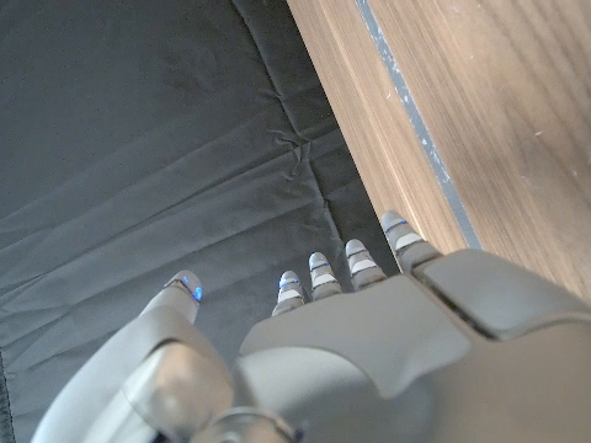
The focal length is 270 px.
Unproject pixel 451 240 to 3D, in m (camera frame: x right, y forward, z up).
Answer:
(0.142, 0.256, -0.016)

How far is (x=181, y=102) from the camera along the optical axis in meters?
0.602

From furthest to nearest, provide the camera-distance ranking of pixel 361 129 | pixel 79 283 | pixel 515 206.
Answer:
pixel 79 283, pixel 361 129, pixel 515 206

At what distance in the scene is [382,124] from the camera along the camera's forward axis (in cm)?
31.2

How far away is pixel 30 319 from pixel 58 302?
73 mm

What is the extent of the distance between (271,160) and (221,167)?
108 mm

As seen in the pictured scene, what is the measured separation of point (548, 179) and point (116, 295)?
2.171 feet

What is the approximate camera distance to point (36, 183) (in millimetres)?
609

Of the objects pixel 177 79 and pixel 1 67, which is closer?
pixel 177 79

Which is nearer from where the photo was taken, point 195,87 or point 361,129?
point 361,129

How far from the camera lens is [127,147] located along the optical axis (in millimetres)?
599

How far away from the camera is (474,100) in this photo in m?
0.164

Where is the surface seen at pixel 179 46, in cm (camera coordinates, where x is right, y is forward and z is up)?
(-26.5, 62.2, 36.6)

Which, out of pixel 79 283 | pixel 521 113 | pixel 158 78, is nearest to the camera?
pixel 521 113

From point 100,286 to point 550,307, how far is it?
2.258ft

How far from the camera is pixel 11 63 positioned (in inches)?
26.31

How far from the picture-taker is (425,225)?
30.0 cm

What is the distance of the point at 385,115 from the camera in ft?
0.963

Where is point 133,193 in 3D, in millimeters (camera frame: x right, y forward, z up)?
(-351, 581, 55)

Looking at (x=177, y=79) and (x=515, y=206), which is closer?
(x=515, y=206)

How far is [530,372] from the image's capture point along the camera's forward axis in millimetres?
48

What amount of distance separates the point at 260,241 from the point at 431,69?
1.331 ft

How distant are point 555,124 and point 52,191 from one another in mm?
819
